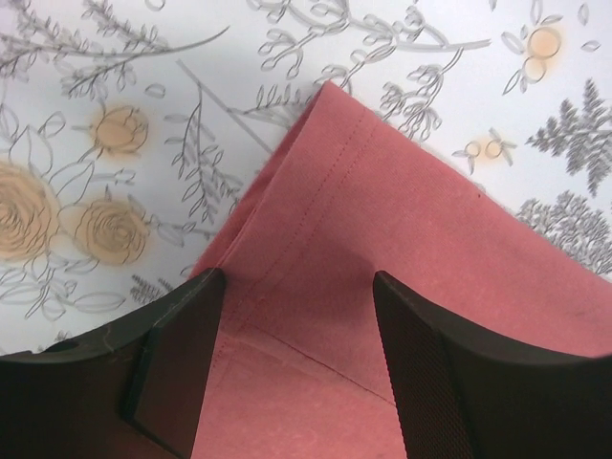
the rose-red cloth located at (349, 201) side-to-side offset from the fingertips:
Right by 21 millimeters
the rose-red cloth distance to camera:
146 millimeters
